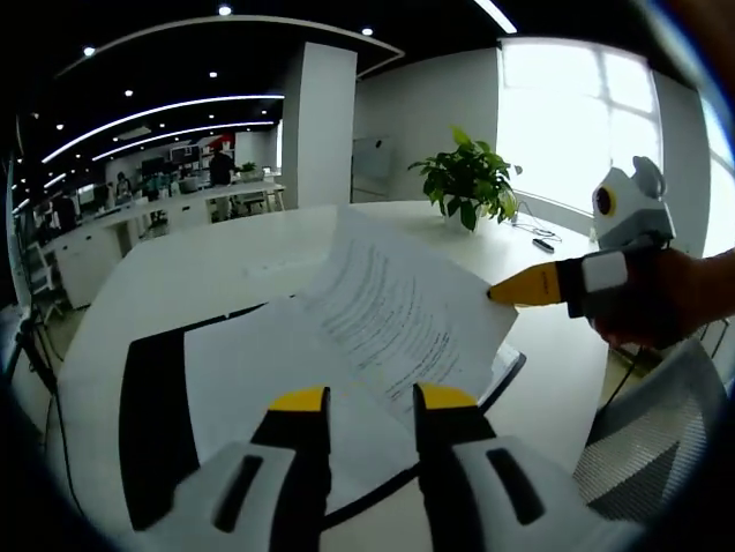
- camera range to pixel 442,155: 0.7 meters.
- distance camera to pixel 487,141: 2.0 meters.
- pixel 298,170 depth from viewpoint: 2.5 meters.
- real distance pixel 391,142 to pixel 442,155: 2.7 meters.
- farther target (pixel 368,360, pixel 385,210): Pixel 385,210.
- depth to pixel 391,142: 3.0 meters.
